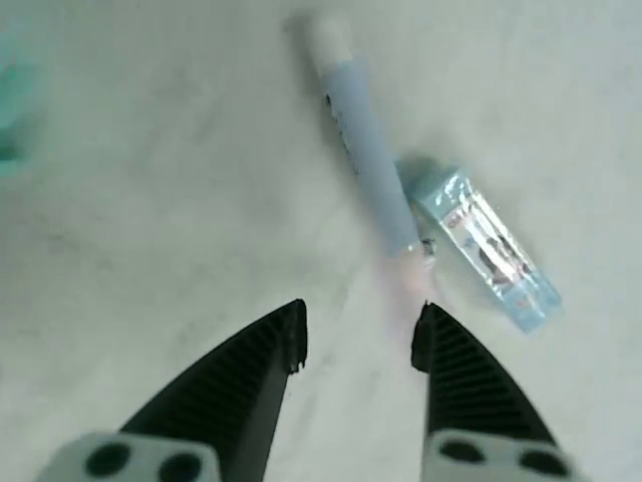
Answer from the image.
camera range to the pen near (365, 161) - 14.8 centimetres
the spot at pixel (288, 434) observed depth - 17.8 centimetres
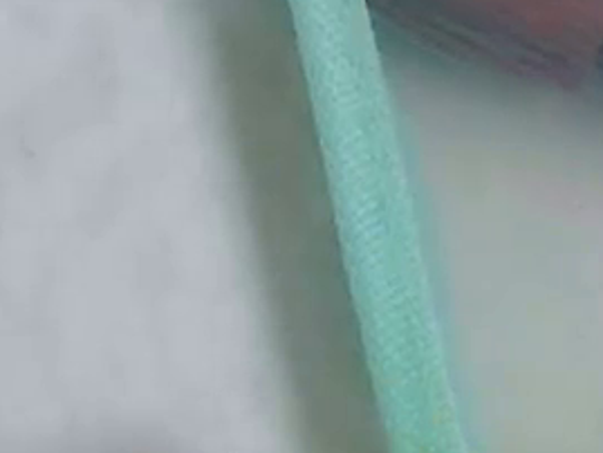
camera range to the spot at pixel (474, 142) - 15.3 centimetres
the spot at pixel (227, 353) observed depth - 14.8 centimetres
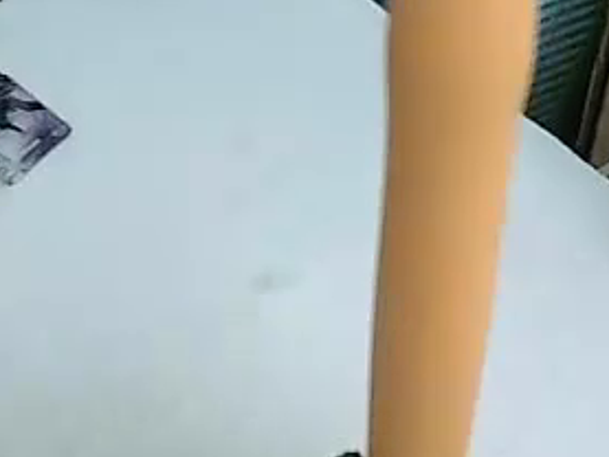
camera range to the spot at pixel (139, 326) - 44.7 centimetres
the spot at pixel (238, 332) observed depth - 44.9 centimetres
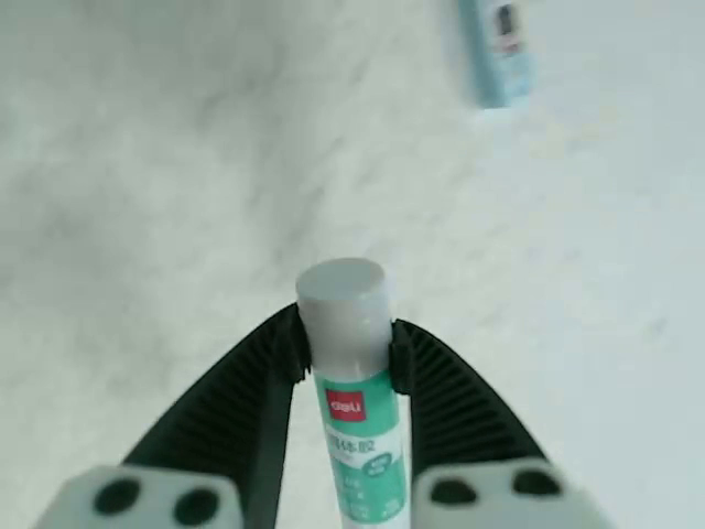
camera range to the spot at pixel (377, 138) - 20.6 centimetres
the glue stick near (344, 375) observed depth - 13.2 centimetres
